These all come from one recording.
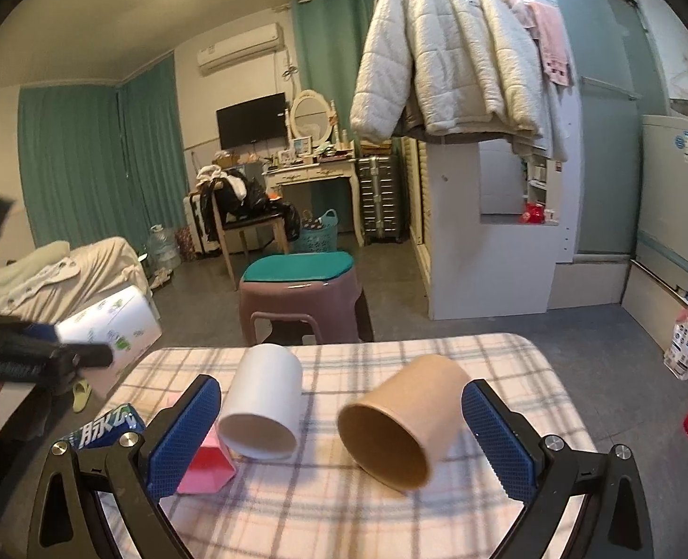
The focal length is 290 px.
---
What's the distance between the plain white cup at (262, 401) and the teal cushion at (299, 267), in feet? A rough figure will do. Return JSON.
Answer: {"value_ft": 2}
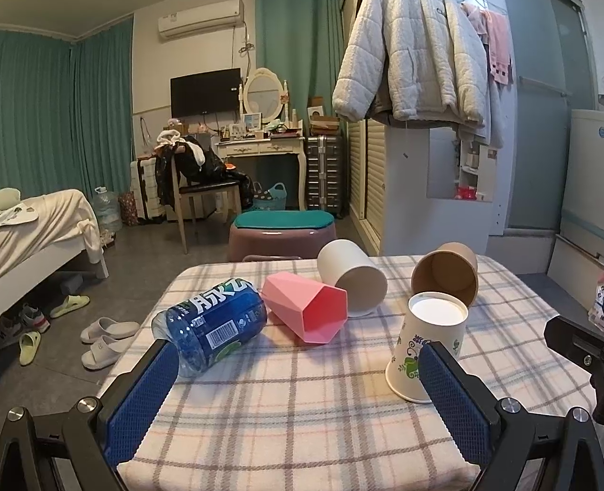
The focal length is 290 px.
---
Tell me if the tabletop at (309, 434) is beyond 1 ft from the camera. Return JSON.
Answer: {"value": false}
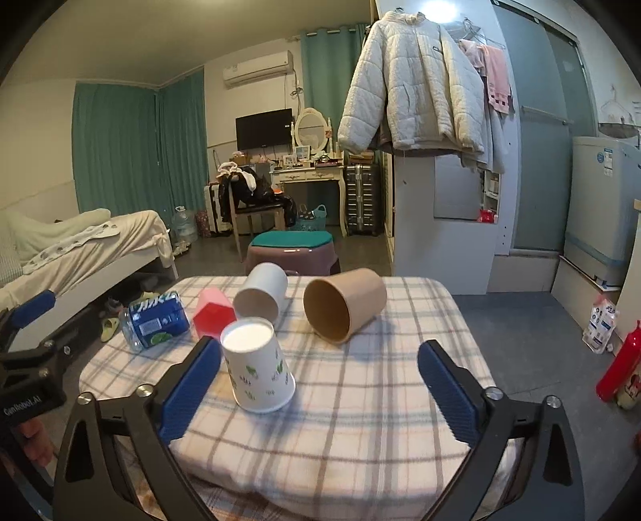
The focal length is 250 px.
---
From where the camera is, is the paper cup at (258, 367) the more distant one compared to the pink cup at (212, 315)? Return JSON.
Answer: {"value": false}
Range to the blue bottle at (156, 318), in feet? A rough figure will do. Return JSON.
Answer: {"value_ft": 1}
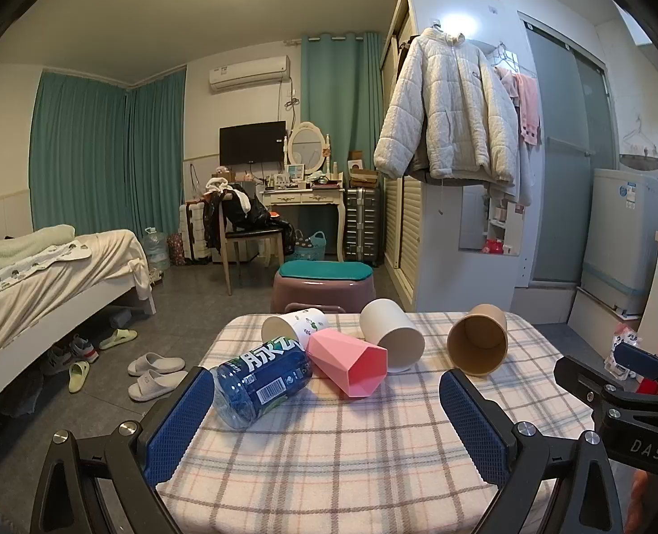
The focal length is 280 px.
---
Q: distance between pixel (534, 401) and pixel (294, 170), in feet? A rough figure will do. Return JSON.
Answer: {"value_ft": 9}
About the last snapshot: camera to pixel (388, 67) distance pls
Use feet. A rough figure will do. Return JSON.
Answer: {"value_ft": 6}
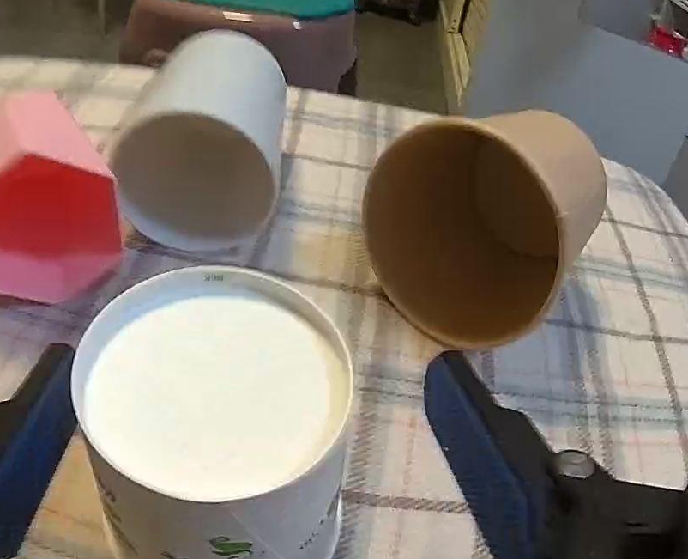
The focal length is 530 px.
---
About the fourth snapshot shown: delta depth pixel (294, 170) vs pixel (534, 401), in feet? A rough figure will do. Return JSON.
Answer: {"value_ft": 8}
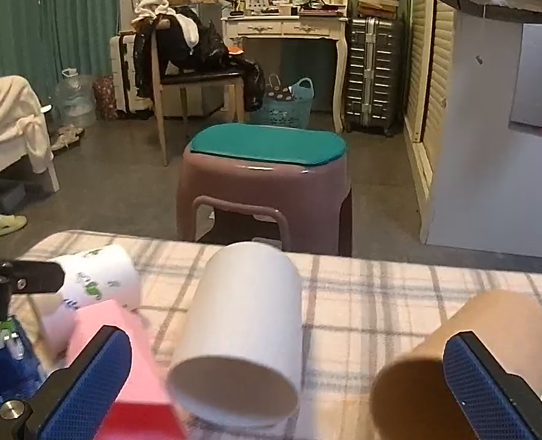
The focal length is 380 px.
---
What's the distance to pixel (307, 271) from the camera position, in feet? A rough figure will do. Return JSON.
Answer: {"value_ft": 1}
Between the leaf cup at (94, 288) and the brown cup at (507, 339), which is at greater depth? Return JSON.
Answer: {"value": "leaf cup"}
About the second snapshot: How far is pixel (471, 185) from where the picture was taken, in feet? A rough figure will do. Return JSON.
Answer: {"value_ft": 4}
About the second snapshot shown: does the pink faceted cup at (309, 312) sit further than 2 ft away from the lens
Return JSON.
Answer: {"value": false}
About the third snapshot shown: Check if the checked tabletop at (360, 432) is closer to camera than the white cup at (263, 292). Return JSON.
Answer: {"value": true}
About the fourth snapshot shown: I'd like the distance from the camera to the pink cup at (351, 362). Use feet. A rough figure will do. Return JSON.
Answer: {"value_ft": 1}
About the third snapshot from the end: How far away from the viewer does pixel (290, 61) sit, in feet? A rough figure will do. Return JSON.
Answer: {"value_ft": 8}
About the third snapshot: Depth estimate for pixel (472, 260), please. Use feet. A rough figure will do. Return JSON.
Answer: {"value_ft": 4}
